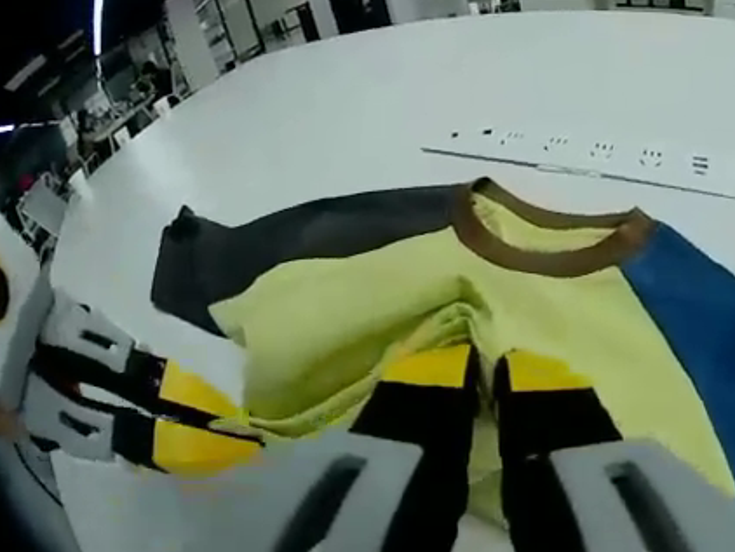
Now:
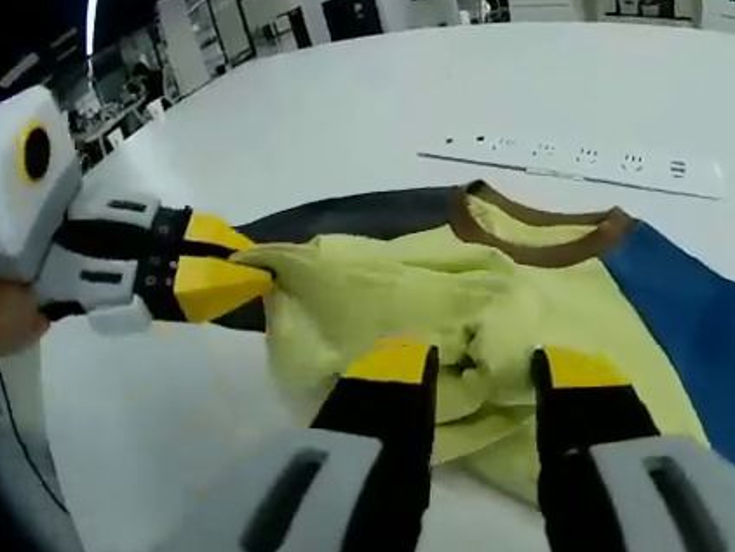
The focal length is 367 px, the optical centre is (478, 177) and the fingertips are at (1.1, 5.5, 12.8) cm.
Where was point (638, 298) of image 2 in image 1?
[658, 310]
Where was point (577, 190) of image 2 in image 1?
[593, 189]
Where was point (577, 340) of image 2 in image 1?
[588, 354]
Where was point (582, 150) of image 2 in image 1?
[597, 144]
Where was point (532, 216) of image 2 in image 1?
[543, 218]
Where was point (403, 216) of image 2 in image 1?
[404, 218]
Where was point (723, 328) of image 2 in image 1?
out of view
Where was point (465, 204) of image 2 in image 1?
[471, 204]
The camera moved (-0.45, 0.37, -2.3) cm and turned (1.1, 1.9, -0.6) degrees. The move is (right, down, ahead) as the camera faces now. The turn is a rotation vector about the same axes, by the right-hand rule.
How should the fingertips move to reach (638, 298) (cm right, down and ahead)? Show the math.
Same point in image 1: (658, 310)
Lens distortion: too large to triangulate
Depth ≈ 19.5 cm
Right of the camera ≈ 9.5 cm
Down from the camera ≈ 7.2 cm
From the fingertips = (right, down, depth) - fingertips = (9.5, 7.2, 19.5) - (1.1, 5.5, 12.8) = (8.4, 1.7, 6.7) cm
Between the fingers? no
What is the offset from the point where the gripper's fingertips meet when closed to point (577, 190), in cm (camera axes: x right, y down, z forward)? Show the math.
Same point in image 1: (593, 189)
Lens distortion: small
With the camera's turn undone = (593, 189) rotated by (-1.1, -1.9, 0.6) degrees = (580, 197)
Disparity in y = 197 - 190 = 7 px, too small to triangulate
Depth ≈ 29.7 cm
Right of the camera ≈ 8.2 cm
Down from the camera ≈ 1.1 cm
From the fingertips = (right, down, depth) - fingertips = (8.2, 1.1, 29.7) - (1.1, 5.5, 12.8) = (7.1, -4.4, 16.9) cm
Between the fingers? no
